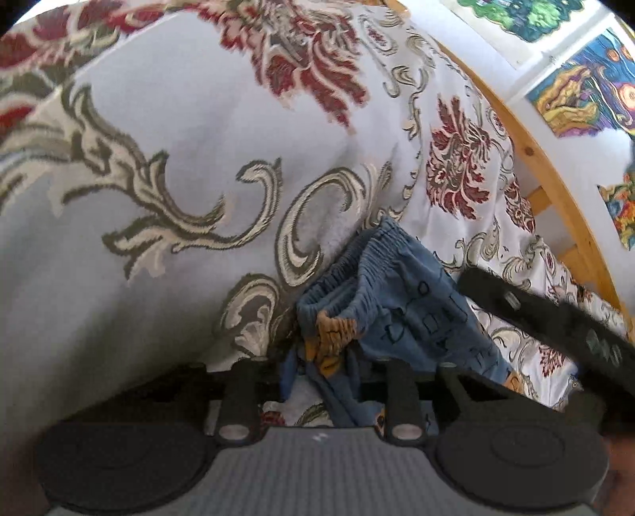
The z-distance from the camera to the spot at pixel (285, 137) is 12 cm.
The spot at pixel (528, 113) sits 48 cm from the camera.
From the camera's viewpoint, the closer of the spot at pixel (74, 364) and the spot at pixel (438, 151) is the spot at pixel (74, 364).
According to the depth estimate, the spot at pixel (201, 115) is 8 cm from the camera.
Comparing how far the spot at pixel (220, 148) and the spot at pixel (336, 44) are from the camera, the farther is the spot at pixel (336, 44).
